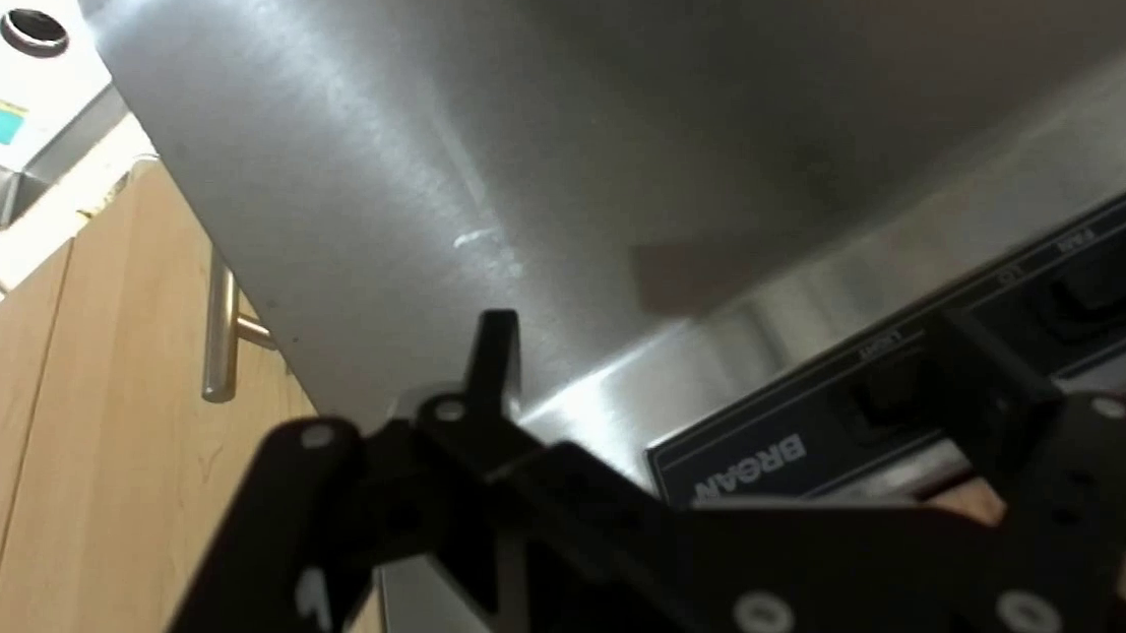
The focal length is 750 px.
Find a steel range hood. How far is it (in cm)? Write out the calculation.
Position in the image: (539, 156)
Endpoints: (184, 194), (1112, 194)
Size in pixels = 1112 - 184 = 928 px
Real size ~ 21.6 cm
Depth = focal length * real size / size in pixels = 750 * 21.6 / 928 = 17.5 cm
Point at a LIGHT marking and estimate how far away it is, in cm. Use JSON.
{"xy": [890, 344], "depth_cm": 17.7}
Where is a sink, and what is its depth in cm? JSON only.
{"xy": [74, 148], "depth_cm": 117.8}
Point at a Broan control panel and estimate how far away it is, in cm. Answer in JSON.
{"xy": [813, 431], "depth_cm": 17.8}
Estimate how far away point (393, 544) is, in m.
0.11
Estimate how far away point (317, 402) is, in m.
0.22
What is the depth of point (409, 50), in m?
0.16
